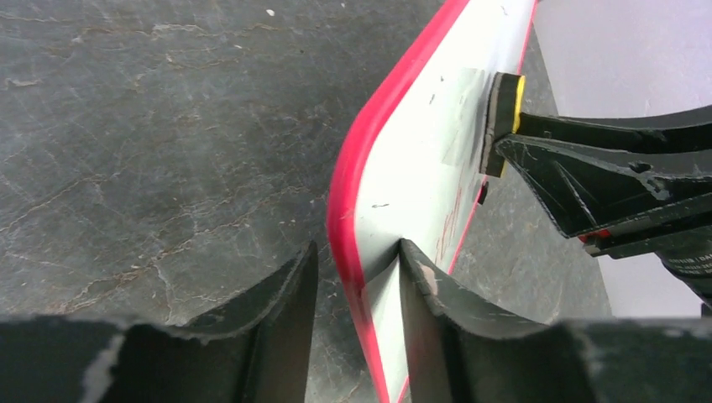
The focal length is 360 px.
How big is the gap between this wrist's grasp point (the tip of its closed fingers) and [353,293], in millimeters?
33

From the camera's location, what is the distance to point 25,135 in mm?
207

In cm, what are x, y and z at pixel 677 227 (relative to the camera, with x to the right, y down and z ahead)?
(17.0, 1.4, 19.4)

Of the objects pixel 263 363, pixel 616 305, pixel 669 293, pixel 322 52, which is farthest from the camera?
pixel 616 305

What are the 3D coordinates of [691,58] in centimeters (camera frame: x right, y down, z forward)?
(56.6, -24.8, 61.8)

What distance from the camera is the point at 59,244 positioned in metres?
0.208

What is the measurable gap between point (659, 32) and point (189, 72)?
788 mm

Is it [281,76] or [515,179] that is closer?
[281,76]

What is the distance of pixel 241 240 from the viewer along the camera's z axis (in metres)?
0.276

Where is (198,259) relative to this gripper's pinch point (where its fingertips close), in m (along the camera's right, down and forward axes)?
(-0.113, 0.022, 0.105)

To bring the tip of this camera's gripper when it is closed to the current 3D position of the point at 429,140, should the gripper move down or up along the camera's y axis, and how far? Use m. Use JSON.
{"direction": "up", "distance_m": 0.043}

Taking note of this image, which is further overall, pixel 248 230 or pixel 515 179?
pixel 515 179

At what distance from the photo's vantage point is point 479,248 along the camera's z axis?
1.557 feet

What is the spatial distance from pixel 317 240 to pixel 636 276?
0.723 metres

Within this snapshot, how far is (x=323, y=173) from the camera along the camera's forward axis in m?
0.336

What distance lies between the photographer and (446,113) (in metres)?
0.155

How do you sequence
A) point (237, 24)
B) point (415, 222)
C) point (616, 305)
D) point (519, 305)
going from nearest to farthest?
1. point (415, 222)
2. point (237, 24)
3. point (519, 305)
4. point (616, 305)

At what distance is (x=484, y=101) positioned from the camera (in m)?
0.232

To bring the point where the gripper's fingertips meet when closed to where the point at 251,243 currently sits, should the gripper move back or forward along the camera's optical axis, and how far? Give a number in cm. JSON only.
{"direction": "forward", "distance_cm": 13.1}

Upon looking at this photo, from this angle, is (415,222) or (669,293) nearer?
(415,222)

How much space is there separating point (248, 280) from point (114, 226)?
0.311 feet

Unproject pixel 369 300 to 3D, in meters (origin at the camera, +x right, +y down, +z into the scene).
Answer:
(0.003, 0.035, 0.129)

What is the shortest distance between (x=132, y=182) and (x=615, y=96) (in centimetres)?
82.1

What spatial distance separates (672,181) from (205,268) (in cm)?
28.3

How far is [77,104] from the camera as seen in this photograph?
225 millimetres

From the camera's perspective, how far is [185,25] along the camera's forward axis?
278 mm

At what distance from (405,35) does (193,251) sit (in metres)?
0.363
